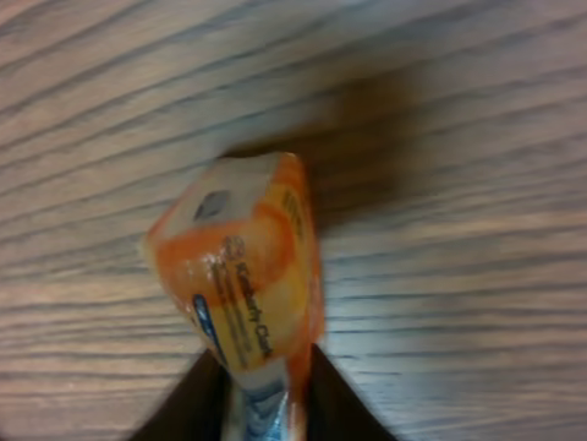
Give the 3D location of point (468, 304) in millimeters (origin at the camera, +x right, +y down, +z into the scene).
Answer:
(52, 25, 123)

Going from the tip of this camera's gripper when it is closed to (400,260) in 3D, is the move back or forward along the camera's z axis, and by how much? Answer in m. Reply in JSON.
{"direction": "forward", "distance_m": 0.025}

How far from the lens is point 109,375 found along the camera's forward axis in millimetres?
146

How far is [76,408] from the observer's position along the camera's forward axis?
0.15 meters

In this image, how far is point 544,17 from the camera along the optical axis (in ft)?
0.31

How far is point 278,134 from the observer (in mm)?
108

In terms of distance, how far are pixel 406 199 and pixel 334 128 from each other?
0.092ft

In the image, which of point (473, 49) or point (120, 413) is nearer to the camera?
point (473, 49)

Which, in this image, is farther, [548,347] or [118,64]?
[548,347]

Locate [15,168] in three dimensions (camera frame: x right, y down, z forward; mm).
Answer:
(-88, -17, 118)

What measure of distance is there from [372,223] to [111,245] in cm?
8.3

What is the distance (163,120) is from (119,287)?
2.36 inches

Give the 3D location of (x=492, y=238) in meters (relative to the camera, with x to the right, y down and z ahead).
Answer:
(0.055, 0.005, 0.114)

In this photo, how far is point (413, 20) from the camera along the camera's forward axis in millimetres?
96

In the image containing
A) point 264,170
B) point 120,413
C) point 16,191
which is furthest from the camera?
point 120,413

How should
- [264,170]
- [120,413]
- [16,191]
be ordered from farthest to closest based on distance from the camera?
[120,413] > [16,191] > [264,170]

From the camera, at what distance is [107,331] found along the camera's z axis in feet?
0.46

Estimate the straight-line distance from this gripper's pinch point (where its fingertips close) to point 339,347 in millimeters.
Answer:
45

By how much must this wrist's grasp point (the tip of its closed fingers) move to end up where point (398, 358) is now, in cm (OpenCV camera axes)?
(4.2, 1.0, 3.7)

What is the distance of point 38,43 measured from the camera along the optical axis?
4.09 inches

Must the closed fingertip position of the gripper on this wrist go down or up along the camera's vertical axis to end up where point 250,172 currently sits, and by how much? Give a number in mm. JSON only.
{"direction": "up", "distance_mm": 46}

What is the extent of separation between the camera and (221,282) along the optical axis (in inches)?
2.53

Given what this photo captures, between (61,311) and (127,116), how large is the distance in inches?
3.06

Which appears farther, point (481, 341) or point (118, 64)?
point (481, 341)

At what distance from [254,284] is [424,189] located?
65mm

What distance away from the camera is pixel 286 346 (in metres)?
0.07

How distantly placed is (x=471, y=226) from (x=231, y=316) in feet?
0.25
